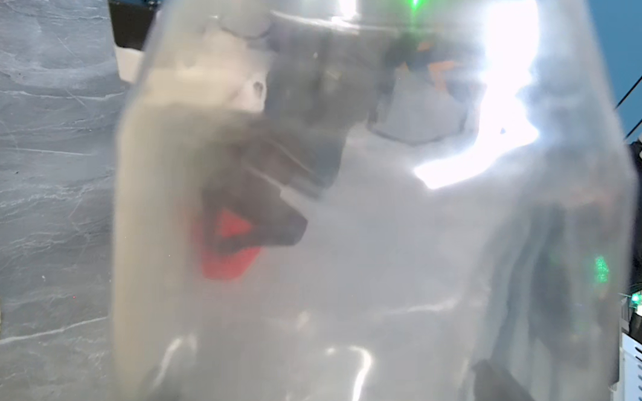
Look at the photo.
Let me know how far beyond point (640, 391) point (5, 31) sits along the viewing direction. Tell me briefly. 2.4 inches, approximately.
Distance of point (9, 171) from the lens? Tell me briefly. About 12.6 inches.
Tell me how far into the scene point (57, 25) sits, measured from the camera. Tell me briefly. About 17.8 inches.
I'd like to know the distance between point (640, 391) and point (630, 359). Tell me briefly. roughly 1.0 inches
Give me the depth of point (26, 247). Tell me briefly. It's about 11.4 inches away.
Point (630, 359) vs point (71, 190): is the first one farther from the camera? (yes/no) yes
